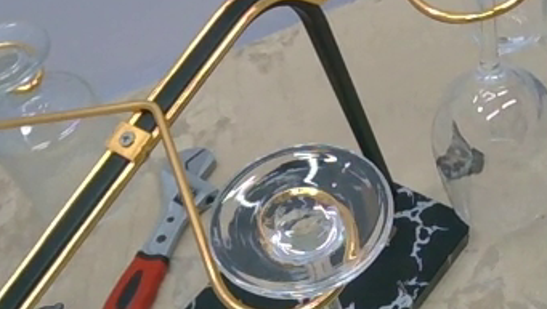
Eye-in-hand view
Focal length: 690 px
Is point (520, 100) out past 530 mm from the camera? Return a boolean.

False

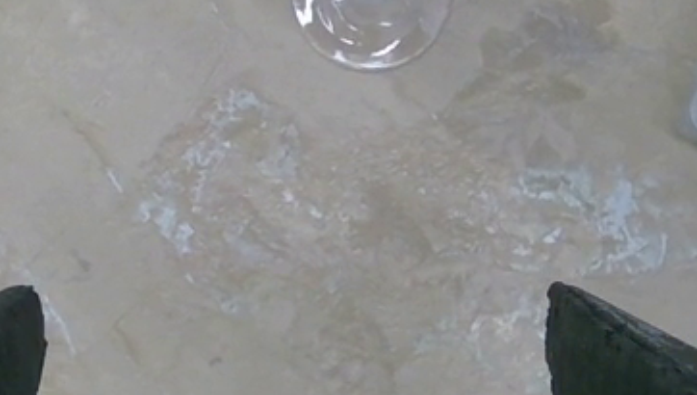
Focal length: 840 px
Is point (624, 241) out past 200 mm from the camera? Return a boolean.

True

